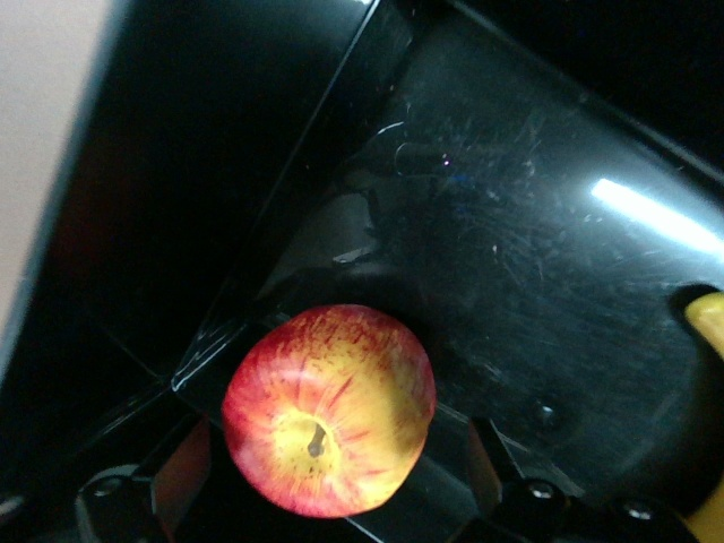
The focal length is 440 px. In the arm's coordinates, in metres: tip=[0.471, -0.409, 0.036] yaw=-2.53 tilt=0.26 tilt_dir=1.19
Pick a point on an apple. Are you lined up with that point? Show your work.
Apple: pixel (329, 411)
Going straight down, the gripper lands at: (338, 442)
Error right in the picture ≈ 0.006 m (measured in the arm's xy plane; from this camera angle, the point appears left of the landing spot)
Error up in the picture ≈ 0.028 m
Picture right, in the arm's axes = (cos(yaw), sin(yaw)) = (cos(-2.53), sin(-2.53)) = (-0.819, -0.574)
Picture up, in the arm's axes = (-sin(yaw), cos(yaw)) = (0.574, -0.819)
Move = error right × picture right + error up × picture up = 0.006 × (-0.819, -0.574) + 0.028 × (0.574, -0.819) = (0.011, -0.026) m
Target = tip + move = (0.471, -0.409) + (0.011, -0.026) = (0.482, -0.435) m
Distance to move = √(0.011² + (-0.026)²) = 0.028 m
Lined up (within 0.02 m)? 0.028 ≥ 0.02, so no
